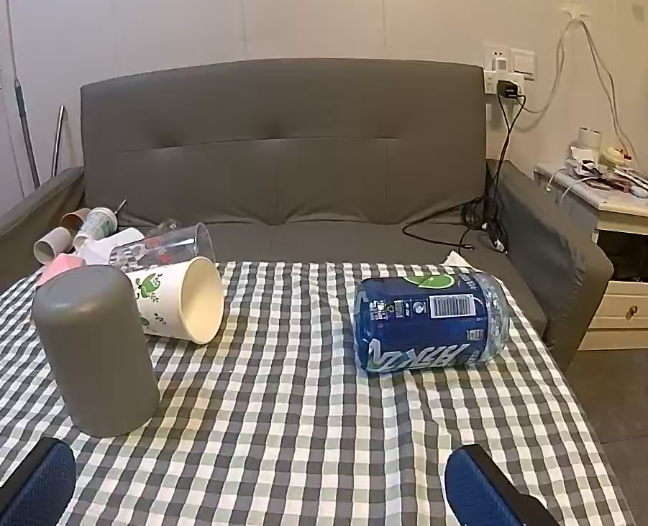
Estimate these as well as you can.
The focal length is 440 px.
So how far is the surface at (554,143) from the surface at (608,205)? 39.1 cm
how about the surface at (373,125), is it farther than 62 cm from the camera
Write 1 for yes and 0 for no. 1
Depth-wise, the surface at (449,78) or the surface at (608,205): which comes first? the surface at (608,205)
